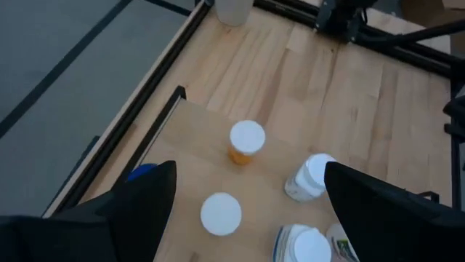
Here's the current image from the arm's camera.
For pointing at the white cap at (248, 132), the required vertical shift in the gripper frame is down.
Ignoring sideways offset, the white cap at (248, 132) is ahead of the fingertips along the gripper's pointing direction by 19.0 centimeters.
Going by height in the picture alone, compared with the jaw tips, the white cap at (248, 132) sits higher.
